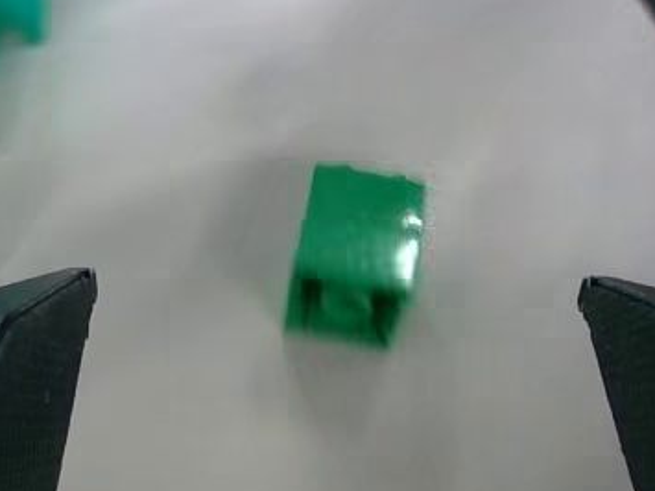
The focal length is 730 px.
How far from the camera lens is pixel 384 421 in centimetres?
18.3

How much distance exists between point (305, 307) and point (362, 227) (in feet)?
0.085

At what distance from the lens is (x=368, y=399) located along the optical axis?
187mm

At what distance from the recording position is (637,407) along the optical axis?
0.091 m

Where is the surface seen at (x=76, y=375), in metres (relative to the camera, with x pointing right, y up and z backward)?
(-0.033, -0.017, -0.093)

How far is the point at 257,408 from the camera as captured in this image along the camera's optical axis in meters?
0.181

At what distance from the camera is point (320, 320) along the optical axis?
7.67 inches

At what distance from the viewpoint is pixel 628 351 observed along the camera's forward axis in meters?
0.094

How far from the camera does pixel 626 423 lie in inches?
3.68

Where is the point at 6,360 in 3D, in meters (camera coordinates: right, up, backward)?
(-0.032, -0.011, -0.070)

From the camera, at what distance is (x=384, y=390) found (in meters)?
0.189

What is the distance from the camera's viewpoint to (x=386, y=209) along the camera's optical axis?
0.630ft

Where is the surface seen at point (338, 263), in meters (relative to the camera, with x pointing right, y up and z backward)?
(0.003, -0.004, -0.182)
